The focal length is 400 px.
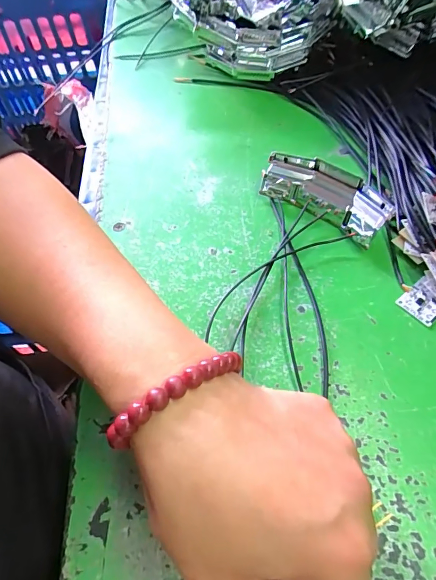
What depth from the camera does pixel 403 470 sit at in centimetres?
20.5

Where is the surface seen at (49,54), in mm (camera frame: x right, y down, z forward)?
(-348, -486, 820)

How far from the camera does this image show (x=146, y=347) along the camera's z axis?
15.4cm

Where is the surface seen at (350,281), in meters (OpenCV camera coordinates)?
(0.090, -0.006, 0.271)

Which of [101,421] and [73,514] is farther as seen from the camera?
[101,421]

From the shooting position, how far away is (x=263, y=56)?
1.280ft

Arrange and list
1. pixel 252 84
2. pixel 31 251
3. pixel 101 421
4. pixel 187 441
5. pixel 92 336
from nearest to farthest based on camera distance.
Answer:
pixel 187 441 < pixel 92 336 < pixel 31 251 < pixel 101 421 < pixel 252 84

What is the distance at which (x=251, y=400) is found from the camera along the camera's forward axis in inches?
6.22

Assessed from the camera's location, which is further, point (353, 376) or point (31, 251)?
point (353, 376)

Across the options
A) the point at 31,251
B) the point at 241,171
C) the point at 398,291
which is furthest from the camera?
the point at 241,171

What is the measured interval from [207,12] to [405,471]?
0.422 m

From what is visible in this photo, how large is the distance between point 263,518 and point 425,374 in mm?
149

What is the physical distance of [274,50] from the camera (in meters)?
0.387

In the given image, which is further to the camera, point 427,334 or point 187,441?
point 427,334

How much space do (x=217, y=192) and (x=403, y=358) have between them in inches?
7.40

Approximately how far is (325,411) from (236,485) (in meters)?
0.059

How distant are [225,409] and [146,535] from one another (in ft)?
0.316

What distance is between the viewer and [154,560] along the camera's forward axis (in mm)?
188

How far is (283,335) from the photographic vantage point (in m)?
0.251

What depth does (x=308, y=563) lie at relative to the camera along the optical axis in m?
0.130

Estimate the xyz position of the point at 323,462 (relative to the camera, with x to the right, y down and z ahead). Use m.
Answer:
(0.040, 0.065, 0.150)

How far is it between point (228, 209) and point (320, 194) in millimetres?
71

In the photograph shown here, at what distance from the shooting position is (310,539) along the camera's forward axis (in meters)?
0.131
